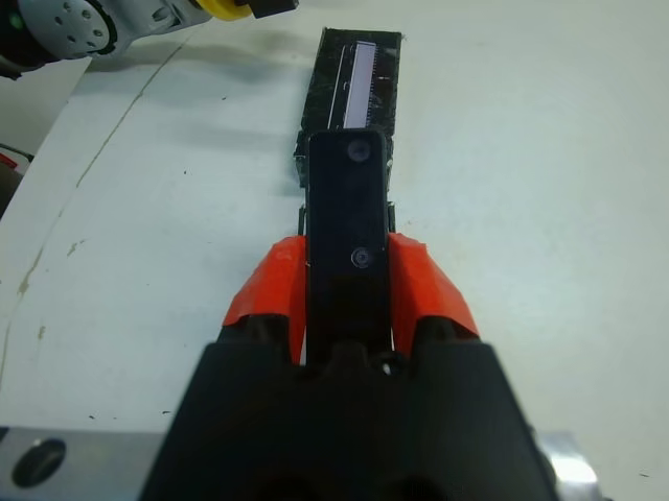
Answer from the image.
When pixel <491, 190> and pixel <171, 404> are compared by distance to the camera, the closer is pixel <171, 404>.
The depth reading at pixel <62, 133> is 21.3 centimeters.
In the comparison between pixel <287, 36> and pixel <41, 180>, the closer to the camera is pixel <41, 180>.
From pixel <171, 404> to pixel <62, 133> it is 20.9 centimeters.
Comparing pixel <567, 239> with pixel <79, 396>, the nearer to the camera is pixel <79, 396>.
